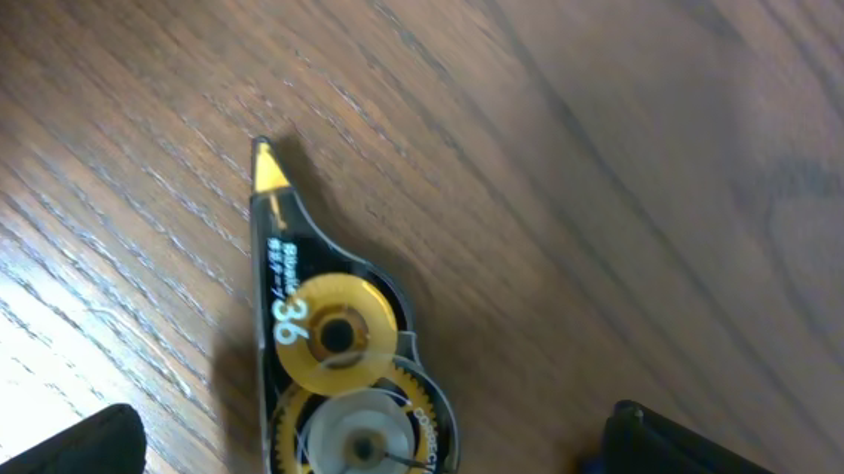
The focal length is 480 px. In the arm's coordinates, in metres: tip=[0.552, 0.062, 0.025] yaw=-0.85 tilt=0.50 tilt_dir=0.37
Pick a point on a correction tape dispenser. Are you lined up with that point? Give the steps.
Correction tape dispenser: at (335, 388)
Where the gripper would land: (350, 414)
Gap right in the picture ≈ -0.004 m
Gap up in the picture ≈ 0.006 m
Picture right, in the arm's axes = (cos(yaw), sin(yaw)) = (cos(-0.85), sin(-0.85)) = (0.660, -0.751)
Picture up, in the arm's axes = (-sin(yaw), cos(yaw)) = (0.751, 0.660)
Move = gap right × picture right + gap up × picture up = -0.004 × (0.660, -0.751) + 0.006 × (0.751, 0.660) = (0.002, 0.007) m
New position = tip + move = (0.552, 0.062) + (0.002, 0.007) = (0.554, 0.069) m
Distance to move = √(0.002² + 0.007²) = 0.007 m
Lined up (within 0.02 m)? 0.007 < 0.02, so yes
